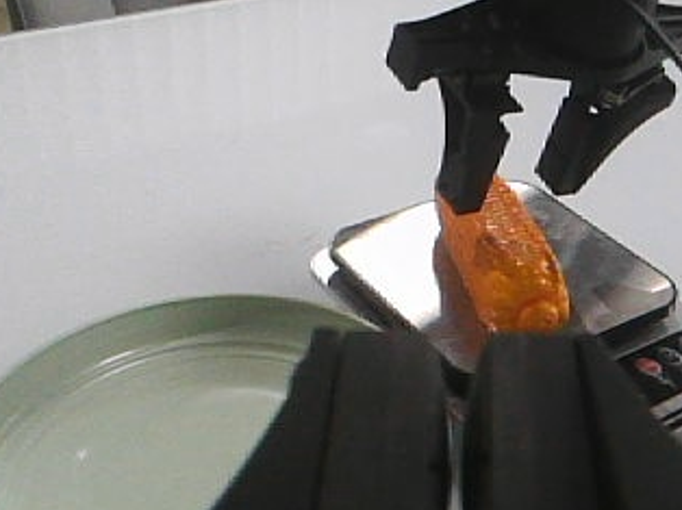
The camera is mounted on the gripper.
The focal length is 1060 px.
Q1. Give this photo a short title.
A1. Robot Gripper Above an Orange Object

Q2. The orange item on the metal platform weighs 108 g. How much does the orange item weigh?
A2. 108 g

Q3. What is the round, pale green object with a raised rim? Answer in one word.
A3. Plate

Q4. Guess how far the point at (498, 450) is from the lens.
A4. 9.0 cm

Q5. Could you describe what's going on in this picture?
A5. A black robotic gripper hovers over an orange, textured item resting on a shiny metal platform. A pale green round dish sits to the left on a white surface, and the dark fingers of another gripper reach in from the bottom edge.

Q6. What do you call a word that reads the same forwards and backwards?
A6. A palindrome

